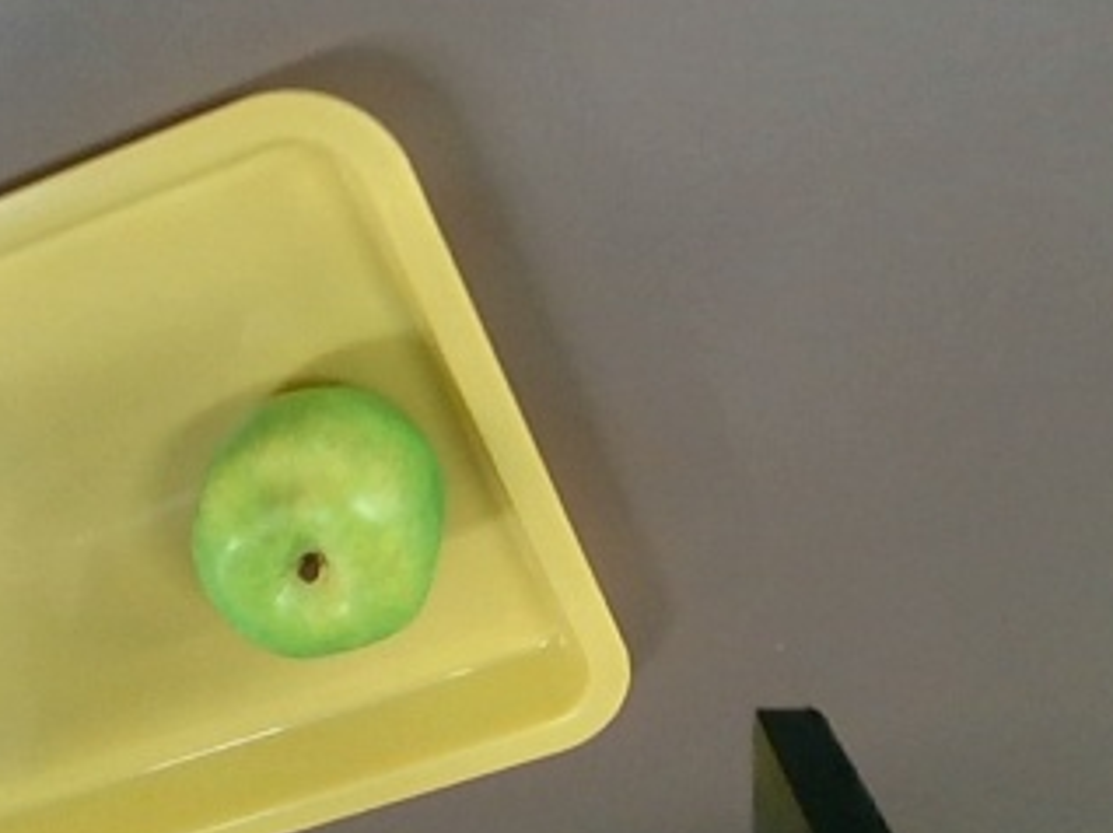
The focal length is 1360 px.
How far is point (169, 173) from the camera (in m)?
0.393
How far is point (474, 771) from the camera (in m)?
0.491
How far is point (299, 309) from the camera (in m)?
0.439
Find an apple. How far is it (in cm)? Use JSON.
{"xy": [323, 516], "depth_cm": 39.6}
